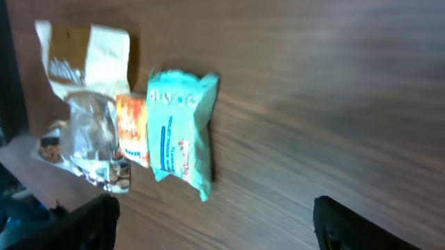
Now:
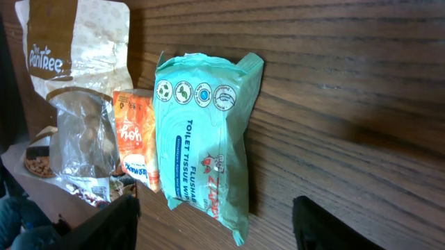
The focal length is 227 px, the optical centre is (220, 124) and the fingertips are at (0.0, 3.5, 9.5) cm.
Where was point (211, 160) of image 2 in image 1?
[184, 141]
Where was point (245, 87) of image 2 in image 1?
[205, 95]
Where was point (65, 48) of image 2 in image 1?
[81, 63]
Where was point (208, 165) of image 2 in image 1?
[182, 145]
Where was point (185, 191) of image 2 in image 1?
[167, 163]
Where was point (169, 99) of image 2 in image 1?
[157, 102]
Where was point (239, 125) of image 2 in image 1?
[202, 119]
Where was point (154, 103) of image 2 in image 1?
[147, 104]
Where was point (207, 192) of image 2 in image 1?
[181, 163]
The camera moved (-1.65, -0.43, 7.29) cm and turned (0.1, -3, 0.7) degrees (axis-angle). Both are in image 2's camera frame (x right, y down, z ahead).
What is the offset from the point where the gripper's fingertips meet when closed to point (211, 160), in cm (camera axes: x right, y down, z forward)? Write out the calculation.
Same point in image 1: (184, 141)
Lens distortion: small
With the camera's turn undone = (184, 141) rotated by (-0.1, 3, -0.7) degrees = (196, 142)
Shift in y = 142 - 160 = -18 px
Pixels from centre = 142 - 124 = 18 px
Depth = (focal length · move down - pixels from centre · move ahead) / shift = (227 · (-0.43) - 18 · 7.29) / (-18) = (-97.61 - 131.22) / (-18) = -228.83 / (-18) = 12.7 cm
Right of the camera = (x - centre x) · depth / focal length = (211 - 220) · 12.7 / 227 = -0.5 cm
Down from the camera = (y - centre y) · depth / focal length = (160 - 124) · 12.7 / 227 = 2.0 cm
Offset = (right, down, depth) - fingertips = (-0.5, 2.0, 12.7) - (0.0, 3.5, 9.5) = (-0.5, -1.5, 3.2) cm
Between the fingers? no
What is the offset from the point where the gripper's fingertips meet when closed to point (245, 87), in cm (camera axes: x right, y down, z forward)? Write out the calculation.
Same point in image 1: (205, 95)
Lens distortion: small
With the camera's turn undone = (205, 95) rotated by (-0.1, 3, -0.7) degrees = (217, 96)
Shift in x = 217 - 245 = -28 px
Pixels from centre = 217 - 220 = -3 px
Depth = (focal length · move right - pixels from centre · move ahead) / shift = (227 · (-1.65) - (-3) · 7.29) / (-28) = (-374.55 - (-21.87)) / (-28) = -352.68 / (-28) = 12.6 cm
Right of the camera = (x - centre x) · depth / focal length = (245 - 220) · 12.6 / 227 = 1.4 cm
Down from the camera = (y - centre y) · depth / focal length = (87 - 124) · 12.6 / 227 = -2.1 cm
Offset = (right, down, depth) - fingertips = (1.4, -2.1, 12.6) - (0.0, 3.5, 9.5) = (1.4, -5.6, 3.1) cm
Between the fingers? no
